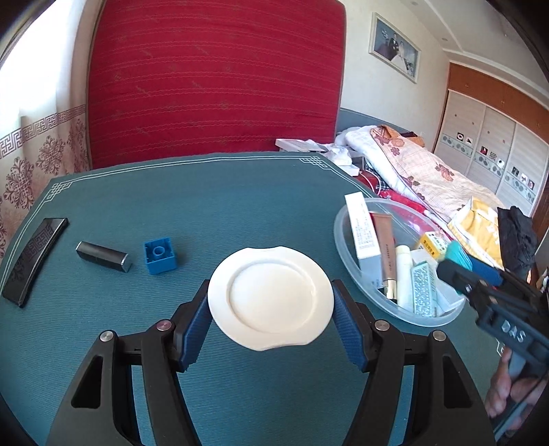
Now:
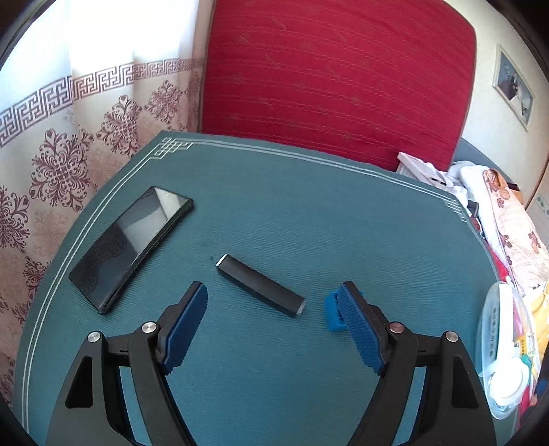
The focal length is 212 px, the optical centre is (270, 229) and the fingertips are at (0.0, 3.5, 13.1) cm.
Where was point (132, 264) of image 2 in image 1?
[32, 271]
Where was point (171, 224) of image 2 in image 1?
[53, 238]
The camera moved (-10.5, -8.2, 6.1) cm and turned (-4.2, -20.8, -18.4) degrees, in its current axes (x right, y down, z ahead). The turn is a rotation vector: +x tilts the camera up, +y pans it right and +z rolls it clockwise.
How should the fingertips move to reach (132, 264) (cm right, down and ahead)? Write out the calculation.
Match in image 1: (32, 271)
Lens distortion: too large to triangulate
Depth ≈ 16.8 cm
Right of the camera ≈ -13.0 cm
Down from the camera ≈ 3.3 cm
Offset = (right, down, depth) − fingertips = (-13.0, 3.3, 16.8) − (0.0, 3.5, 13.1) = (-13.0, -0.2, 3.7) cm
Would closing now pinch that exact spot? no
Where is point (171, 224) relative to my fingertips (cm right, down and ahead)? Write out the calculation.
Match in image 1: (53, 238)
Lens distortion: too large to triangulate
Depth ≈ 20.7 cm
Right of the camera ≈ -10.5 cm
Down from the camera ≈ -0.5 cm
Offset = (right, down, depth) − fingertips = (-10.5, -0.5, 20.7) − (0.0, 3.5, 13.1) = (-10.5, -4.0, 7.6) cm
Would closing now pinch that exact spot? no
